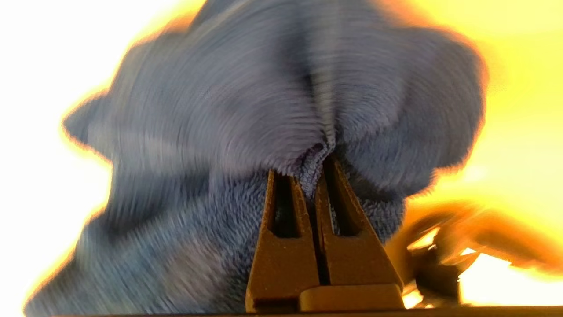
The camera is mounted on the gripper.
depth of pixel (x=41, y=156)
I need it in millimeters. A rough figure will do. Tell me briefly.
Roughly 164mm from the viewpoint.
Measure pixel (x=46, y=53) to pixel (x=43, y=71), straight line. I need it in millimeters. A rough figure will do. Answer in a sentence.
The distance is about 10mm.
Estimate the camera's range to pixel (x=43, y=71). I need it in millimeters. A rough figure will do. Tell me briefly.
About 152mm from the camera.
What's the camera's distance to pixel (x=28, y=49) (millimeters)? A rough figure will do. Tell me briefly.
Depth: 150mm.
Pixel (x=46, y=149) — depth (millimeters)? A rough figure will do. Tell me briefly.
About 165mm from the camera.
What's the length of the vector from pixel (x=28, y=49) to pixel (x=46, y=149) (millimeters)? A rough figure will do. Tell me briefly.
Close to 55mm.
From the camera, how far is pixel (x=43, y=47) (millimeters)? A rough figure will do. Answer in a sentence.
The depth is 150mm.
Work out how far pixel (x=46, y=53) is from the camera's viewpoint. I need it in millimeters. A rough figure will do. Tell me briefly.
About 151mm.
